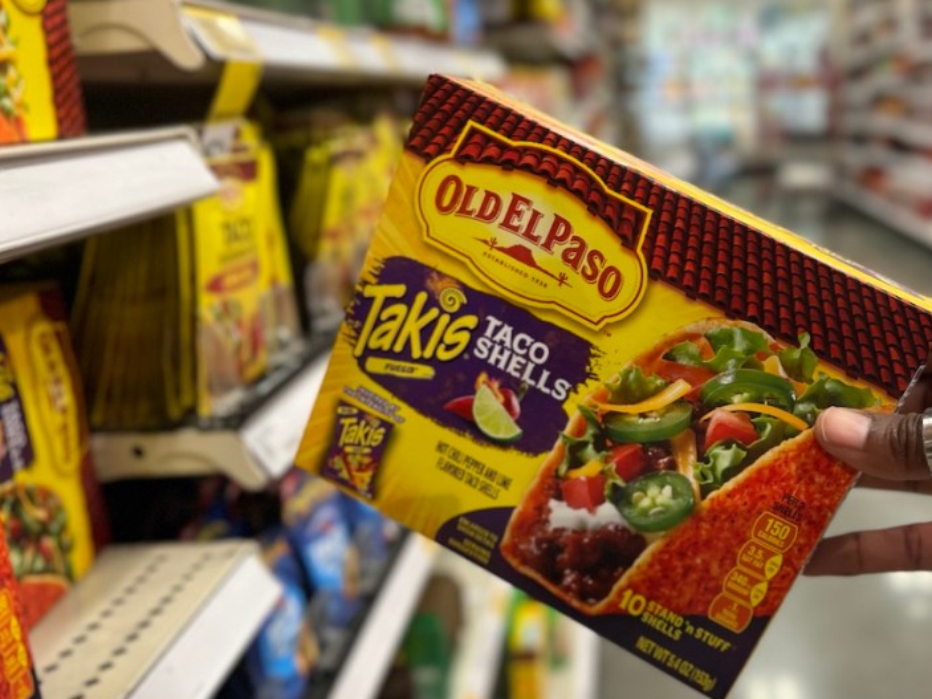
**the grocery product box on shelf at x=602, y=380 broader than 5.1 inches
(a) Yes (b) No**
a

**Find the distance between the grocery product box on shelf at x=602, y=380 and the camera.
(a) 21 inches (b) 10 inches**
a

